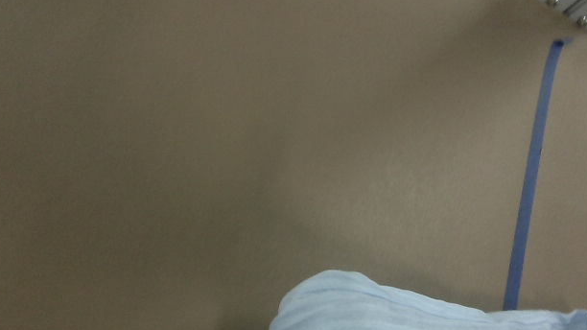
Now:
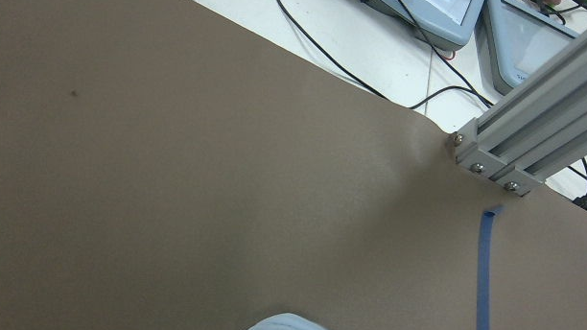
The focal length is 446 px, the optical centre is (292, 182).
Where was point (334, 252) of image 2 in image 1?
[417, 53]
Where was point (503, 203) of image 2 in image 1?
[573, 37]
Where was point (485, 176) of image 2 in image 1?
[559, 10]
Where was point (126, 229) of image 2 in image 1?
[258, 14]
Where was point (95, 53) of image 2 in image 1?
out of view
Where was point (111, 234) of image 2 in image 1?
[248, 16]
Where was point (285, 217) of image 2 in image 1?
[378, 21]
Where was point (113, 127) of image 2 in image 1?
out of view
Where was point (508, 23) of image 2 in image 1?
out of view
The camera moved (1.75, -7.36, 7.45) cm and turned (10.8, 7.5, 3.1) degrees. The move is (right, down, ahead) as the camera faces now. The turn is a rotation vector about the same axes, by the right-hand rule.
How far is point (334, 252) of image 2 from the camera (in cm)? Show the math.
In image 1: (417, 53)
Lens distortion: small
With the camera's turn undone = (417, 53) rotated by (-10.8, -7.5, -3.1) degrees = (348, 138)
Parallax in y = 138 - 252 = -114 px
Pixels from centre = 138 - 182 = -44 px
Depth = (focal length * move down - pixels from centre * move ahead) / parallax = (446 * (-7.36) - (-44) * 7.45) / (-114) = (-3282.56 - (-327.8)) / (-114) = -2954.76 / (-114) = 25.9 cm
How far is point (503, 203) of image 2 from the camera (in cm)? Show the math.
In image 1: (573, 37)
Lens distortion: small
With the camera's turn undone = (573, 37) rotated by (-10.8, -7.5, -3.1) degrees = (483, 120)
Parallax in y = 120 - 203 = -83 px
Pixels from centre = 120 - 182 = -62 px
Depth = (focal length * move down - pixels from centre * move ahead) / parallax = (446 * (-7.36) - (-62) * 7.45) / (-83) = (-3282.56 - (-461.9)) / (-83) = -2820.66 / (-83) = 34.0 cm
